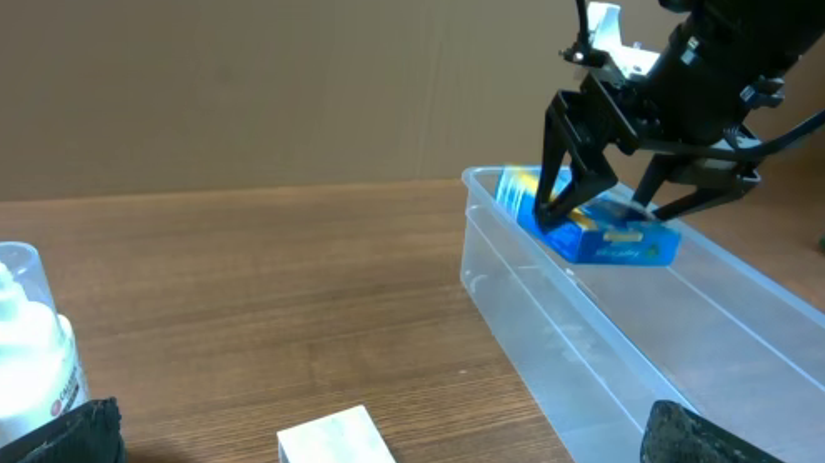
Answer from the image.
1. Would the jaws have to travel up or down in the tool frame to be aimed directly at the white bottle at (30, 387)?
Down
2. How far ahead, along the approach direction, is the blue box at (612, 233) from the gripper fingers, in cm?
24.4 cm
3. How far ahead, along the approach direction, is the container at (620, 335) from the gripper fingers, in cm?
14.6 cm
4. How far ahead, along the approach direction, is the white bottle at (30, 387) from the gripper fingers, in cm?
9.0 cm
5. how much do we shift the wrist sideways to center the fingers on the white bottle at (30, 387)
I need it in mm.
Left 137 mm
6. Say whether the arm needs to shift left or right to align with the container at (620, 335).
Right
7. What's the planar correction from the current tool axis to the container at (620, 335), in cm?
Right 11.6 cm, down 8.8 cm
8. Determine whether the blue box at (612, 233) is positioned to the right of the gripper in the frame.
Yes
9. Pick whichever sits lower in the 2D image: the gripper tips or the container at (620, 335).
The gripper tips
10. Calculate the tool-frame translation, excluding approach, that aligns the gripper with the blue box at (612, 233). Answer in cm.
Right 14.6 cm, down 8.0 cm
